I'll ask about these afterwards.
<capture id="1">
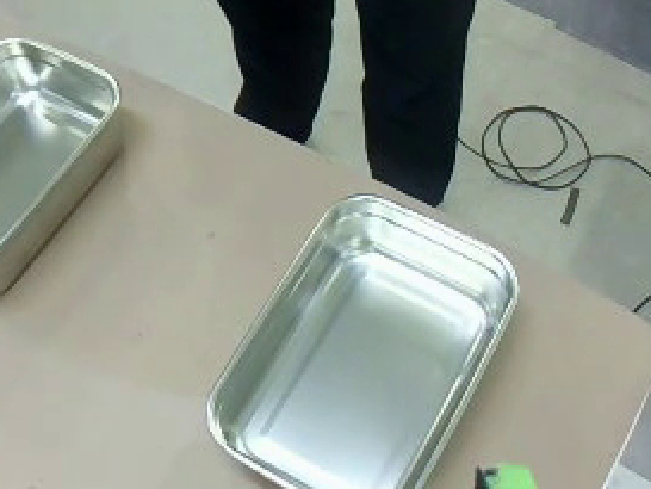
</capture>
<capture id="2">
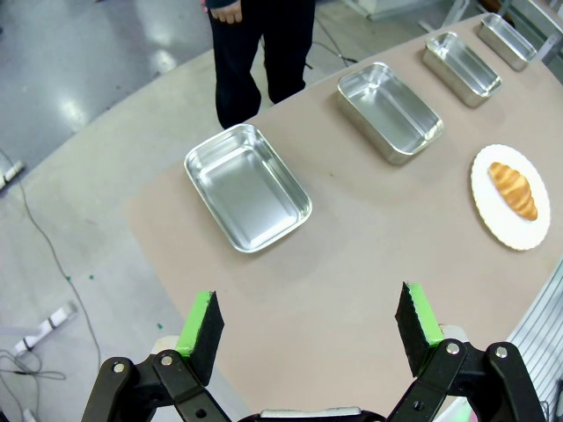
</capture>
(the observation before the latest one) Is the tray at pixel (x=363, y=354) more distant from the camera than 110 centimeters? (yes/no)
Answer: no
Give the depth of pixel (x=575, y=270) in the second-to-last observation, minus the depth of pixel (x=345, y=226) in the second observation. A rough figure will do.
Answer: 108 centimeters
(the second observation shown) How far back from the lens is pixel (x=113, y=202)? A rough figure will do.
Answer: 144 centimeters
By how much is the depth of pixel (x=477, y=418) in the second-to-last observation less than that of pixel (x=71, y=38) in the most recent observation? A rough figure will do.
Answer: 129 centimeters
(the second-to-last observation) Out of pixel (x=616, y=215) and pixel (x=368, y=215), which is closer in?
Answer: pixel (x=368, y=215)
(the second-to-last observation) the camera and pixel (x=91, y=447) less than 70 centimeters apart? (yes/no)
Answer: yes
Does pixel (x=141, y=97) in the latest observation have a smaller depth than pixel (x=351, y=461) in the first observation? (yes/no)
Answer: no
